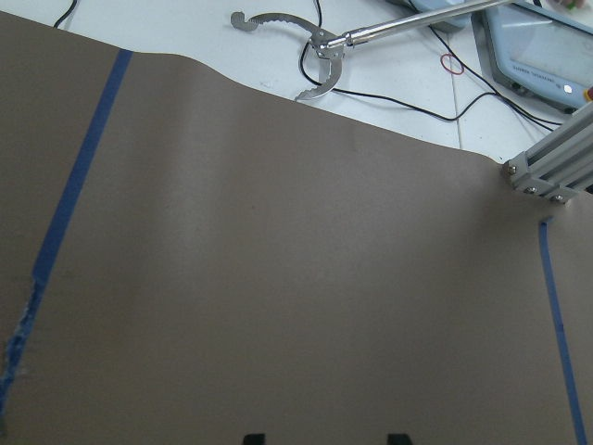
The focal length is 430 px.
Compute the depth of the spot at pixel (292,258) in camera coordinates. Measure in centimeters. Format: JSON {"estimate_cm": 31.3}
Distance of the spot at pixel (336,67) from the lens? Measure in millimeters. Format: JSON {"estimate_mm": 545}
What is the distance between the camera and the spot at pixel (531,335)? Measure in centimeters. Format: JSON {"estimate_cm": 35.3}
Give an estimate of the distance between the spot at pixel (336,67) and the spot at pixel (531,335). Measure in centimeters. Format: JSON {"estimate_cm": 37.6}
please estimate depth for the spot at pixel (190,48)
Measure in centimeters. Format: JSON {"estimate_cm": 50.5}
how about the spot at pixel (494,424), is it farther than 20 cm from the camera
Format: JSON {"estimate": true}
